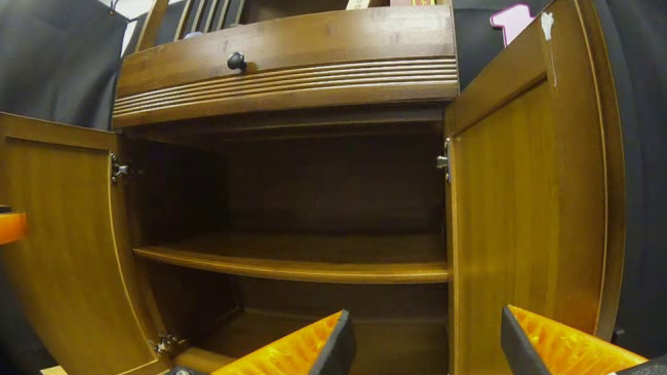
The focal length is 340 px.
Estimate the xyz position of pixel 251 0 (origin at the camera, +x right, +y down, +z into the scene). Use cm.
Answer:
(-32.0, -69.1, 92.7)

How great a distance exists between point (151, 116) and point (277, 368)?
509mm

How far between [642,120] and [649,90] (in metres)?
0.117

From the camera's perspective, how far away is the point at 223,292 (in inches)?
35.28

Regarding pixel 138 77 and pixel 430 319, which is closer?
pixel 138 77

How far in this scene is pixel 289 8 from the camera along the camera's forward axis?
0.879 metres

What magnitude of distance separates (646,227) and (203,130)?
1.172 m

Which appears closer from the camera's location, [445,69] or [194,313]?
[445,69]

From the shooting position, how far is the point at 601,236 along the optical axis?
0.308 feet

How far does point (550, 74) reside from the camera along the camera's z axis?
4.71 inches

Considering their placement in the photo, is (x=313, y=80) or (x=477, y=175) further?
(x=313, y=80)

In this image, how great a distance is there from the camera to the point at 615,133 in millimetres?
89

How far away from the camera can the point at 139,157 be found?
1.936 ft

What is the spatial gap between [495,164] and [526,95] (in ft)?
0.275

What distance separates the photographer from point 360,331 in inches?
32.54

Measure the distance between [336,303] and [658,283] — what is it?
0.971 metres

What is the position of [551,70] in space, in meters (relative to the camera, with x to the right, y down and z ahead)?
(0.099, -0.061, 0.118)

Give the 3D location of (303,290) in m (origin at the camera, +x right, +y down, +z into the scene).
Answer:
(-0.101, 0.340, 0.927)

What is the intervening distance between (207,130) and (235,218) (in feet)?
1.683

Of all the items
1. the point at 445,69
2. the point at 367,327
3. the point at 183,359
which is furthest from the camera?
the point at 367,327

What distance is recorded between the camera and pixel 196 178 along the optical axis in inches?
32.01

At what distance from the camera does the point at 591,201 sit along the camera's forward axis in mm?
100

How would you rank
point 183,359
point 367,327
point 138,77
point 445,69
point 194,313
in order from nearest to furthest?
point 445,69, point 138,77, point 183,359, point 194,313, point 367,327
